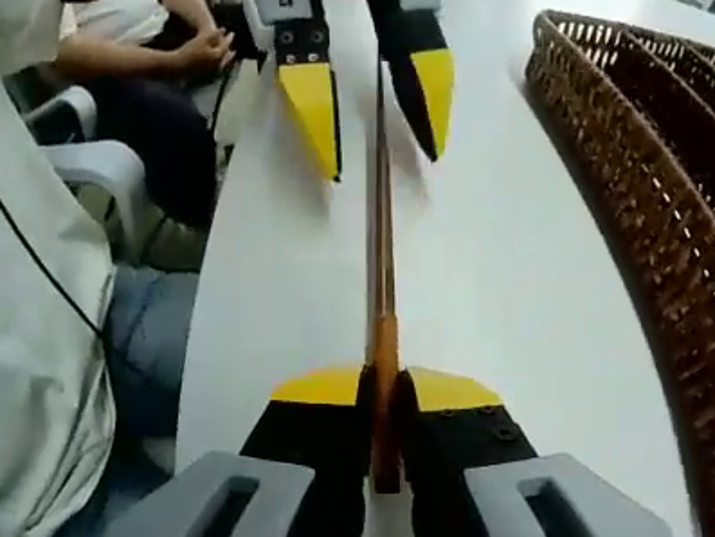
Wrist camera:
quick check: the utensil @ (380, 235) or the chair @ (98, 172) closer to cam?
The utensil, it seems.
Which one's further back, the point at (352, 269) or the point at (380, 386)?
That's the point at (352, 269).
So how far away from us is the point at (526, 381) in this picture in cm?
Somewhere near 12.5 cm.
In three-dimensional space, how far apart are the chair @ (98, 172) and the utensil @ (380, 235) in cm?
They're about 41.1 cm apart.
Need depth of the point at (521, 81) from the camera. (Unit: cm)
I'd say 23.6 cm.
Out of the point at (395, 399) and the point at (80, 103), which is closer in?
Should be the point at (395, 399).
